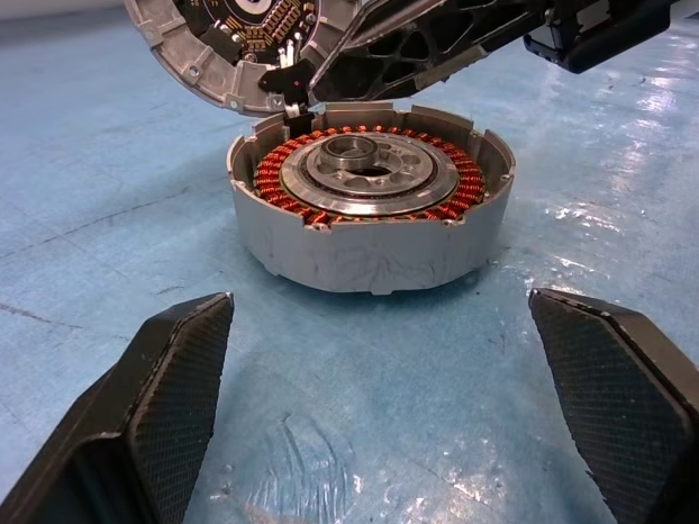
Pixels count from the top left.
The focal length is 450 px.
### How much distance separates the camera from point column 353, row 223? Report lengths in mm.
approximately 112mm

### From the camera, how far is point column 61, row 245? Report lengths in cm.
approximately 15.9cm

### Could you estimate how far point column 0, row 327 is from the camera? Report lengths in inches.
approximately 5.0in

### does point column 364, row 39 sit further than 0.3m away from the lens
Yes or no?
no

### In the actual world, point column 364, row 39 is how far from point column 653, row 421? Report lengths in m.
approximately 0.125m

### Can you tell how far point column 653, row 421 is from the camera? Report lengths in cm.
approximately 6.4cm

